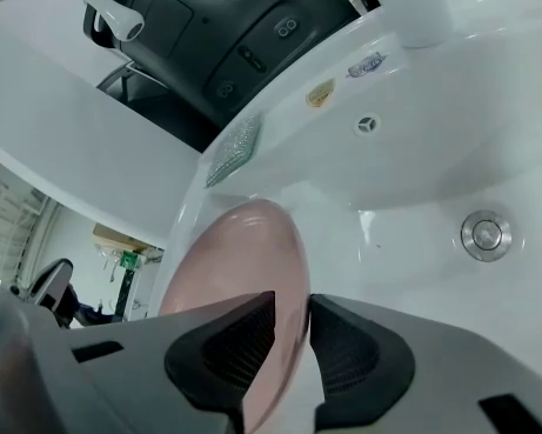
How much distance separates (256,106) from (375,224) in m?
0.228

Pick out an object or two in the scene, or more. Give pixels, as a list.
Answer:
- pink plate (245, 255)

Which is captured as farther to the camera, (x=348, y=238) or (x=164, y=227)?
(x=164, y=227)

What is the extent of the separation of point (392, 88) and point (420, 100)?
26 millimetres

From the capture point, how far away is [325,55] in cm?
14.9

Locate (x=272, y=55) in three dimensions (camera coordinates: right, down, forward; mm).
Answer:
(-9, -381, 331)

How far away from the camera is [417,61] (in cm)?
7.5

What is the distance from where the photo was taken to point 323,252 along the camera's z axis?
234mm

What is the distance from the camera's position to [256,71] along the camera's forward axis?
36.6cm

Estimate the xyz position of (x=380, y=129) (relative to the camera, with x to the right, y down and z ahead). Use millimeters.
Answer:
(96, -77, 129)

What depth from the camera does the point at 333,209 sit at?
8.61 inches

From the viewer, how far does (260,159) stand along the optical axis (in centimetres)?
20.1

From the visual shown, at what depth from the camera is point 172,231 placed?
339 mm

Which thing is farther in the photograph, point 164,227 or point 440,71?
point 164,227

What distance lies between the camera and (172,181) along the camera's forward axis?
1.193ft

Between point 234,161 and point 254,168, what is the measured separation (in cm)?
3.2

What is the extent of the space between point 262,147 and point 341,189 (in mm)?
106

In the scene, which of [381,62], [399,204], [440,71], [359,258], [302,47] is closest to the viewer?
[440,71]
